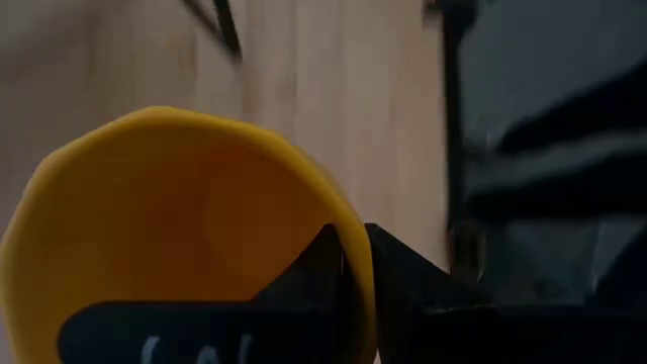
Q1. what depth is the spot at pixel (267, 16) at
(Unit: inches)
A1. approx. 13.0 in

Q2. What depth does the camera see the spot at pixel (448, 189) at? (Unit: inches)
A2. approx. 13.3 in

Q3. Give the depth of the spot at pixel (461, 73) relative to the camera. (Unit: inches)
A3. approx. 14.1 in

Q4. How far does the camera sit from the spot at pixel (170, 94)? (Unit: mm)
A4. approx. 306 mm

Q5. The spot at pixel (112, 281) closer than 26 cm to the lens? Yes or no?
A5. yes

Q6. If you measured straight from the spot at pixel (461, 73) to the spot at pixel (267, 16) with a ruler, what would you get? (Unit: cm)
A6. approx. 21.6 cm

